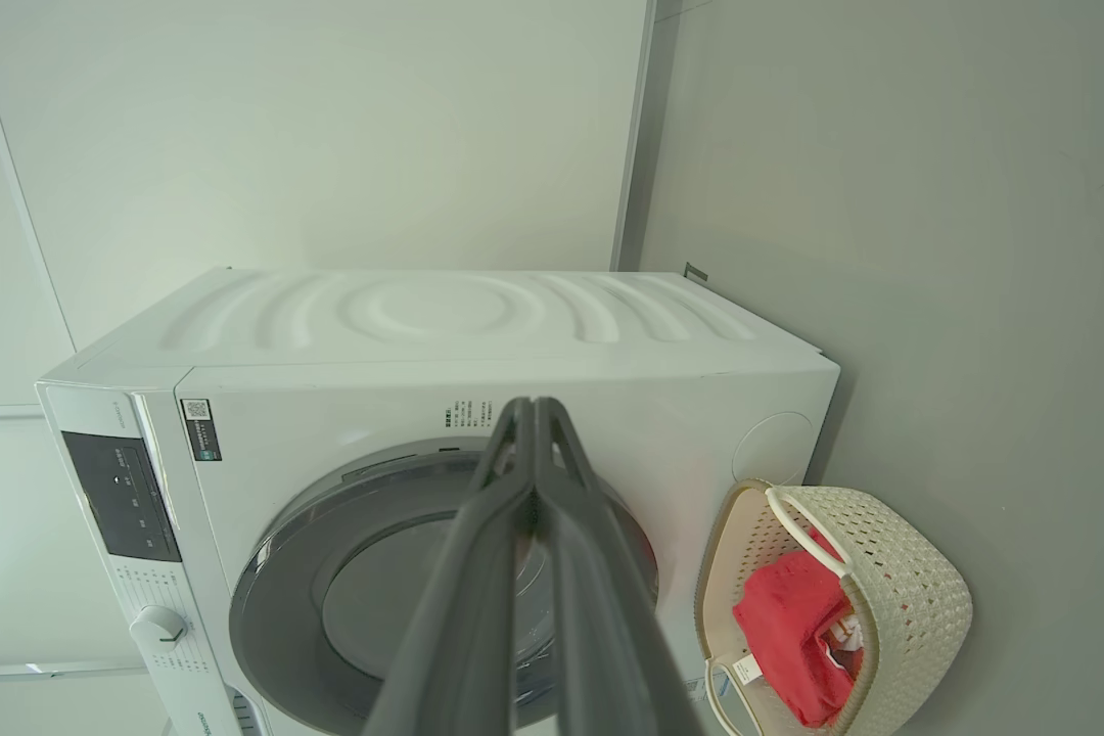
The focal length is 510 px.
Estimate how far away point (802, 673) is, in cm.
44.9
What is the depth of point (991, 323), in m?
0.341
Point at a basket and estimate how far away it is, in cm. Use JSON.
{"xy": [905, 586], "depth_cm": 35.1}
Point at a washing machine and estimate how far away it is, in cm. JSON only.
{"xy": [273, 417], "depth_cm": 39.4}
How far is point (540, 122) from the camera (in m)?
0.856
